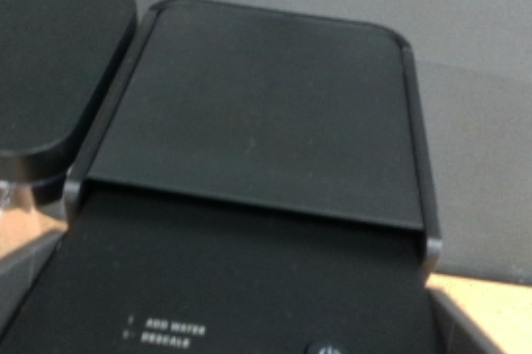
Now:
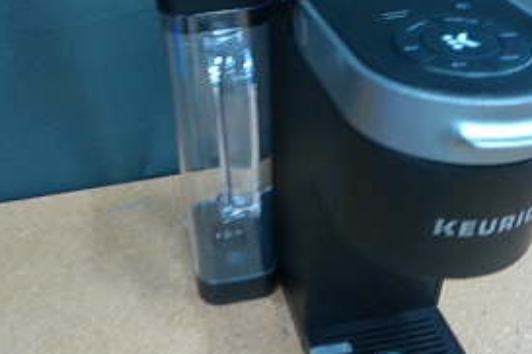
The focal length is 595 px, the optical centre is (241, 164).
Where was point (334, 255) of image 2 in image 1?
out of view
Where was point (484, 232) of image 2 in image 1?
out of view
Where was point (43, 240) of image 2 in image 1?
out of view
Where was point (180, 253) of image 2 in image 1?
hidden
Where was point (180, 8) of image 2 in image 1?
out of view
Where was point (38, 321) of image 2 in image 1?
out of view
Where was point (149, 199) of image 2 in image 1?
hidden
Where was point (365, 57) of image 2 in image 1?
out of view
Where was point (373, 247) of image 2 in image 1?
out of view
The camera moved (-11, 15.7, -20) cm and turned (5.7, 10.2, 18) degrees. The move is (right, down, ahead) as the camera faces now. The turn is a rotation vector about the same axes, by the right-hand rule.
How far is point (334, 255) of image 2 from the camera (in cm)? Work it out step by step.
Same point in image 1: out of view, so can't triangulate
Depth by eye ≈ 44.9 cm
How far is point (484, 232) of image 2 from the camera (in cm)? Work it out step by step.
Same point in image 1: out of view, so can't triangulate
Depth by eye ≈ 30.3 cm
